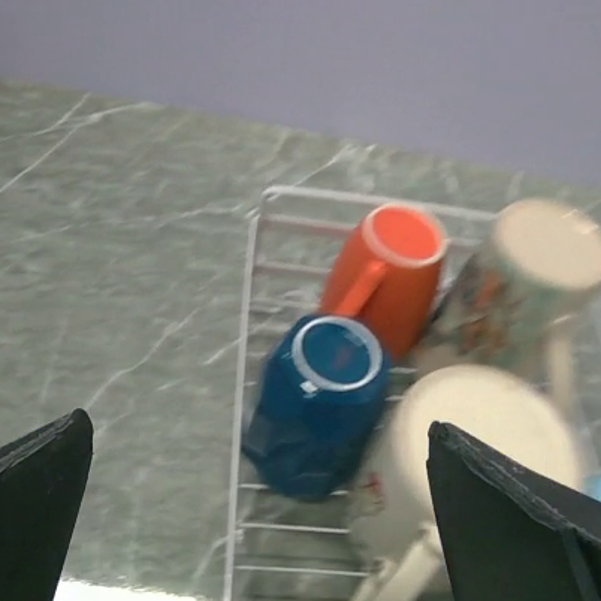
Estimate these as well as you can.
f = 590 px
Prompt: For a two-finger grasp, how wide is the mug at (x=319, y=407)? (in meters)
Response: About 0.066 m.

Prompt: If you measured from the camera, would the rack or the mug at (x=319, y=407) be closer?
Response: The mug.

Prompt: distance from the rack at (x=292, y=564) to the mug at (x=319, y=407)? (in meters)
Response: About 0.157 m.

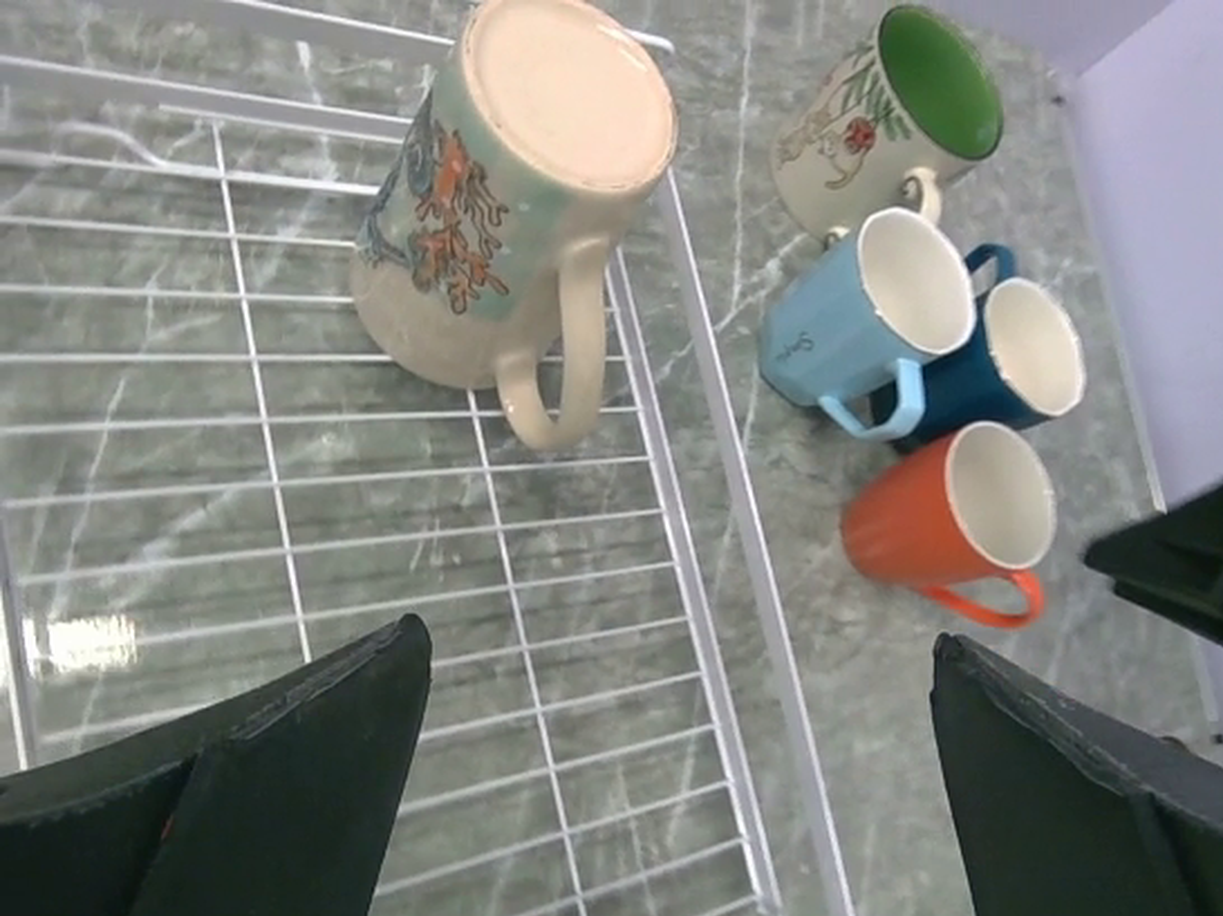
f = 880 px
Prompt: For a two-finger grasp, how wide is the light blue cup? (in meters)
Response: About 0.087 m.

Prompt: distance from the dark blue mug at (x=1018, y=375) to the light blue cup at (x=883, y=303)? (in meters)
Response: About 0.092 m.

